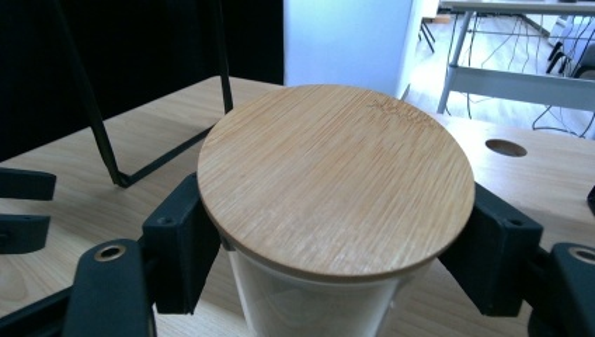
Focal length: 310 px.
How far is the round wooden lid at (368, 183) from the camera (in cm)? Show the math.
Real span ~ 5.8 cm
Endpoints: (199, 183), (473, 183)
Span in pixels = 473 - 199 = 274 px
Depth = focal length * real span / span in pixels = 310 * 5.8 / 274 = 6.6 cm
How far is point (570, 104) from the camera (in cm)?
155.6
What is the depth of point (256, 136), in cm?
7.3
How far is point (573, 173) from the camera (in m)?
0.363
